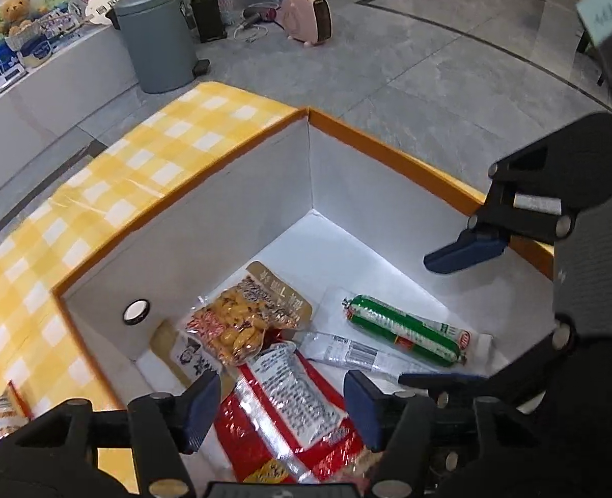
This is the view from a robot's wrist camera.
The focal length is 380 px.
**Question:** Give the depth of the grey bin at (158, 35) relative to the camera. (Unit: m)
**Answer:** 1.101 metres

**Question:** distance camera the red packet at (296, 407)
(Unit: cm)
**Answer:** 20.0 centimetres

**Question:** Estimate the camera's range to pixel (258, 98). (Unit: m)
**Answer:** 0.463 metres

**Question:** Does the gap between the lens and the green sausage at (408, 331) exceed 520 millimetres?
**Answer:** no

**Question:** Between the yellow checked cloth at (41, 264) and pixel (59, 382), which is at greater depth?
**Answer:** the yellow checked cloth at (41, 264)

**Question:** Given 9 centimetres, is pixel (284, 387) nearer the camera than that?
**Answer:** no

